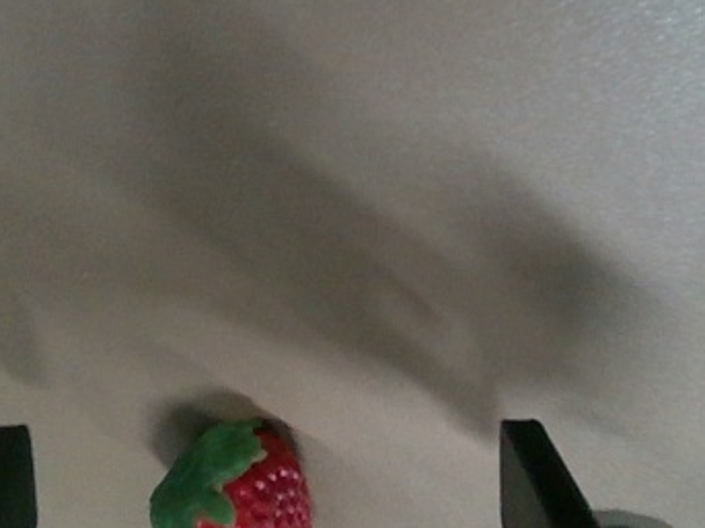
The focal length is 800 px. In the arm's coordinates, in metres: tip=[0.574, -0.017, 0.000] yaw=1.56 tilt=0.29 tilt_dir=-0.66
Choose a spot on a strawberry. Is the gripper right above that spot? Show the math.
Strawberry: pixel (231, 506)
Where the gripper would land: (269, 448)
Error right in the picture: about -0.006 m
Error up in the picture: about -0.007 m
Picture right, in the arm's axes = (cos(yaw), sin(yaw)) = (cos(1.56), sin(1.56)) = (0.011, 1.000)
Picture up, in the arm's axes = (-sin(yaw), cos(yaw)) = (-1.000, 0.011)
Move = error right * picture right + error up * picture up = -0.006 * (0.011, 1.000) + (-0.007) * (-1.000, 0.011) = (0.007, -0.006) m
Target = tip + move = (0.574, -0.017) + (0.007, -0.006) = (0.581, -0.023) m
Length of the move = sqrt(0.007^2 + (-0.006)^2) = 0.009 m
Lined up (within 0.02 m)? 0.009 < 0.02, so yes
